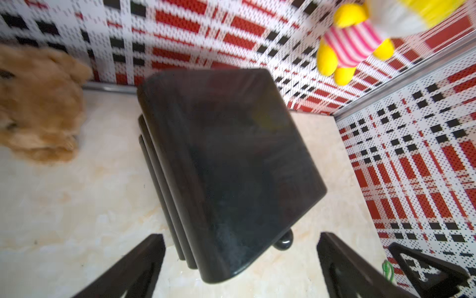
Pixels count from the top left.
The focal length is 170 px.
fingers to the brown teddy bear forward along the gripper's axis (centimeters) ... 14.9
the brown teddy bear lateral side vs the fingertips ... left
the round black knob horizontal offset from tool tip (centimeters; count right as positive) ... 4.7
